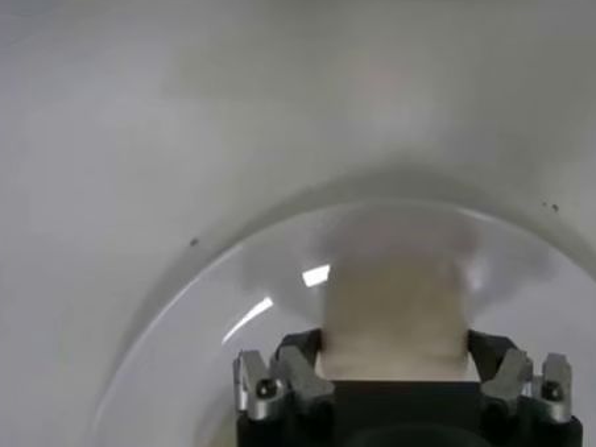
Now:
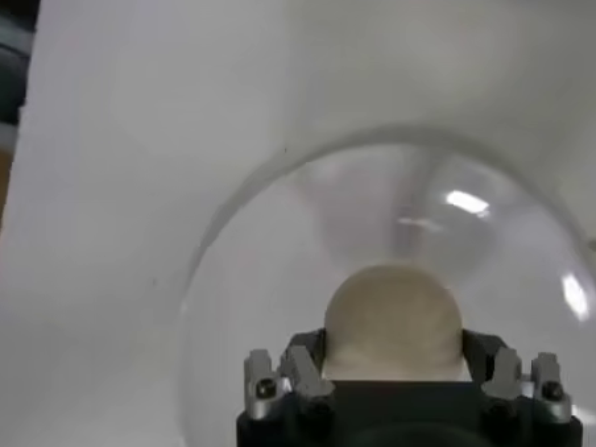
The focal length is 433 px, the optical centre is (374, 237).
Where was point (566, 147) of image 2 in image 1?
[550, 158]
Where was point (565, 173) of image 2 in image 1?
[557, 191]
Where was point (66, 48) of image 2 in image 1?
out of view
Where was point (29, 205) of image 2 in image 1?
out of view
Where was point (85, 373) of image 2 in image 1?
out of view
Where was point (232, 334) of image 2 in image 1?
out of view
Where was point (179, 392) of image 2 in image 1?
out of view
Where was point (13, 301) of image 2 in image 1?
out of view
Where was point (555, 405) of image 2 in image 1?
on the gripper
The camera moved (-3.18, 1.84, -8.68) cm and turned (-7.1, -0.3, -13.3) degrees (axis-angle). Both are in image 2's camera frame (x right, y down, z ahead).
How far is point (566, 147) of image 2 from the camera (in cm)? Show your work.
In image 1: (550, 158)
Lens distortion: small
Corrected for the turn = (550, 158) rotated by (7.1, 0.3, 13.3) degrees = (577, 146)
Shift in x = 577 - 566 = 11 px
Pixels from centre = 577 - 374 = 203 px
Depth = (focal length * move right - pixels from centre * move ahead) / shift = (433 * (-3.18) - 203 * (-8.68)) / 11 = (-1376.94 - (-1762.04)) / 11 = 385.1 / 11 = 35.0 cm
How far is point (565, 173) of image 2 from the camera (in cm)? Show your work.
In image 1: (557, 191)
Lens distortion: small
Corrected for the turn = (557, 191) rotated by (7.1, 0.3, 13.3) degrees = (574, 181)
Shift in x = 574 - 565 = 9 px, too small to triangulate
Depth: about 35.6 cm
